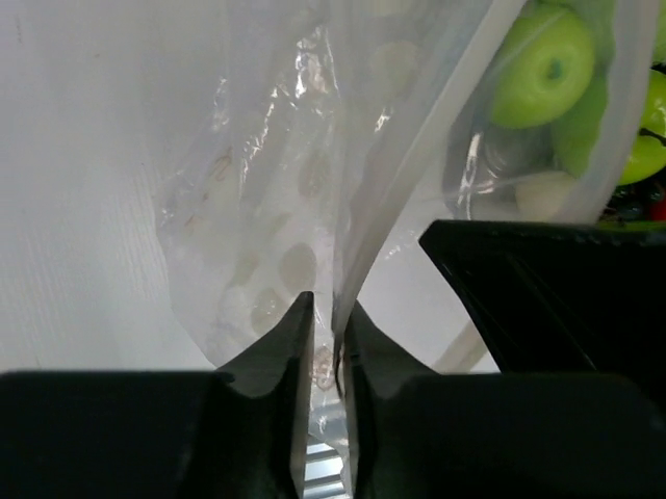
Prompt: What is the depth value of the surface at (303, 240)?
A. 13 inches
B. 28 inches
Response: A

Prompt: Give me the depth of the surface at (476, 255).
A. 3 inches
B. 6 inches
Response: B

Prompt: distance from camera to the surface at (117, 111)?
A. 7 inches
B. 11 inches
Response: B

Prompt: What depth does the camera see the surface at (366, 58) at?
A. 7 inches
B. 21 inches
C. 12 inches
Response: C

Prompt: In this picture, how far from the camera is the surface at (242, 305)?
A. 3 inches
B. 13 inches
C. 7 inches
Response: B

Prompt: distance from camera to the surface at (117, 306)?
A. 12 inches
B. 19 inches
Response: A

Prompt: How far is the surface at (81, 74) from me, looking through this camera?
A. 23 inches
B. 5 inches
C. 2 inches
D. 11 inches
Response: D

